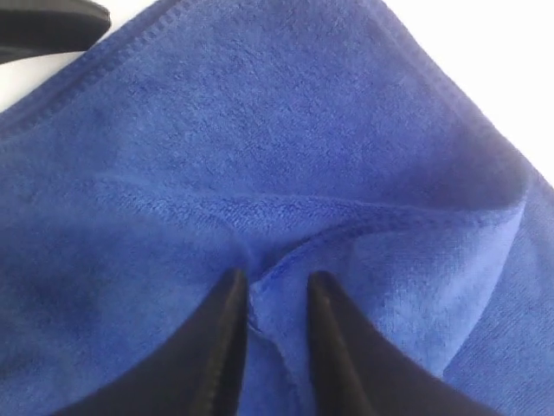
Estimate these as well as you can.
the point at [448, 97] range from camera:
6.9 in
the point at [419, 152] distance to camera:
6.7 in
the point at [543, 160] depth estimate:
6.8 in
